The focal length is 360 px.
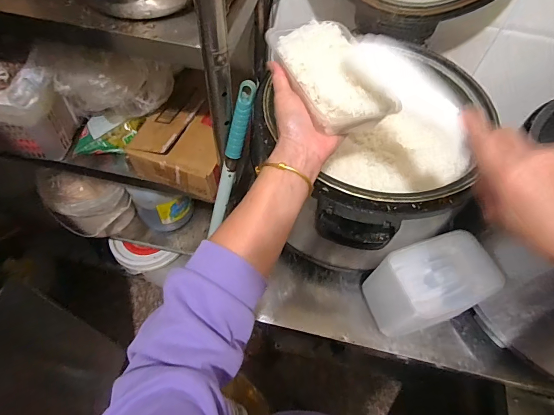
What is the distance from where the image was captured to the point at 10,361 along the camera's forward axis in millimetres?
676

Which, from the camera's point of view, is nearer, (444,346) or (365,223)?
(365,223)

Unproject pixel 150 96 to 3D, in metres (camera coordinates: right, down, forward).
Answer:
(-0.280, -0.245, 0.786)

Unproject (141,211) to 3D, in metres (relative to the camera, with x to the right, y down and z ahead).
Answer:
(-0.400, 0.011, 1.050)

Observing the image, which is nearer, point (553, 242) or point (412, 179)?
point (553, 242)

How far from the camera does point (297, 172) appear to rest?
1.205 feet

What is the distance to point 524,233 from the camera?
0.969 feet

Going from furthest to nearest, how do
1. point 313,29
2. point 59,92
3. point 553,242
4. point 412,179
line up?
point 59,92 > point 412,179 > point 313,29 > point 553,242

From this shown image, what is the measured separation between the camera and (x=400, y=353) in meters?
0.600

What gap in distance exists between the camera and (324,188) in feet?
1.579

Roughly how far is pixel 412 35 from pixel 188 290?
607 mm

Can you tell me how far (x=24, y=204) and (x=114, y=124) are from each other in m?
0.304

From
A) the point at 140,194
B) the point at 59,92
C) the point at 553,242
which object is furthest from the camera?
the point at 140,194

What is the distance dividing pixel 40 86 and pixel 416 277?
76.9 cm

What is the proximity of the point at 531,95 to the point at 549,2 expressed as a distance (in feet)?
0.629

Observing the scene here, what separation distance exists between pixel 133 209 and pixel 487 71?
0.989 metres

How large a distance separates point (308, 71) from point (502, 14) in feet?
1.875

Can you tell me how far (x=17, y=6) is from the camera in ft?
1.851

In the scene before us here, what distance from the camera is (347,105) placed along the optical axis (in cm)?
36.1

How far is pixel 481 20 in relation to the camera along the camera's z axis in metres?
0.716

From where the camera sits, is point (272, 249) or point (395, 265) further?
point (395, 265)

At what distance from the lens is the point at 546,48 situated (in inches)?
27.93

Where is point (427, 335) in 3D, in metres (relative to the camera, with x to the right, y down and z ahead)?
(0.261, 0.222, 0.618)
